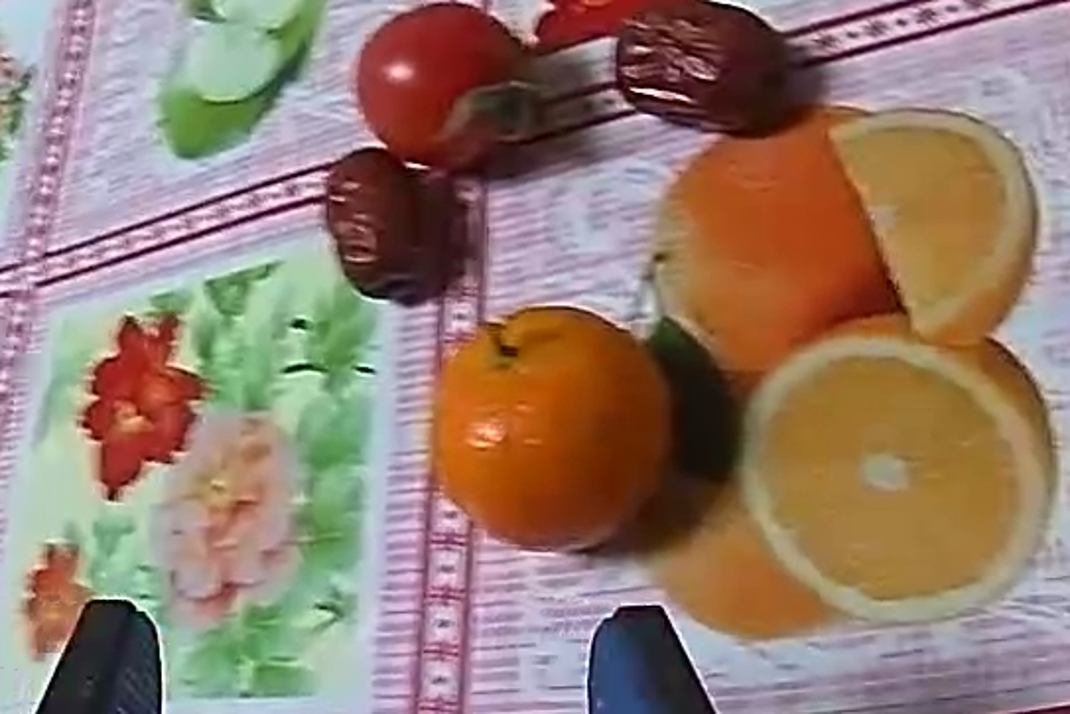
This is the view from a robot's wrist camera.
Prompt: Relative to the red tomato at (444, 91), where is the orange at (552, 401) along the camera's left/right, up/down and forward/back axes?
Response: 1.2 centimetres to the right; 5.1 centimetres down; 4.4 centimetres back

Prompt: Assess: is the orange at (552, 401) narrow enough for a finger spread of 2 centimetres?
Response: No

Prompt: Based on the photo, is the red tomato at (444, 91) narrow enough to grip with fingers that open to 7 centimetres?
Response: Yes

